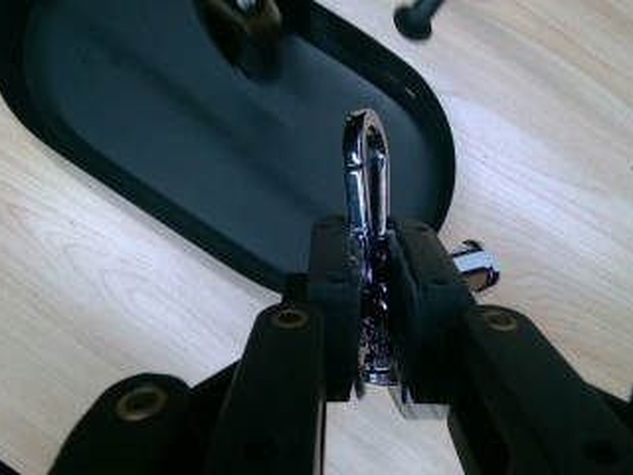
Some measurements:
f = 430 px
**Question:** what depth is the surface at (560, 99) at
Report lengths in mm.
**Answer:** approximately 267mm

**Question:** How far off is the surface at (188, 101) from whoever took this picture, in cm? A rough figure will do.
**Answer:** approximately 28cm

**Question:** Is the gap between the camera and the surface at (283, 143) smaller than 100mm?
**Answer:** no

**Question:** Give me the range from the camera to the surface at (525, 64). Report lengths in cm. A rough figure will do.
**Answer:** approximately 27cm

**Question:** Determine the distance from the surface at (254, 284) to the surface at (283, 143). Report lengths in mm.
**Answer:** approximately 91mm

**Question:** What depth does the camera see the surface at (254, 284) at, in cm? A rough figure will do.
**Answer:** approximately 28cm

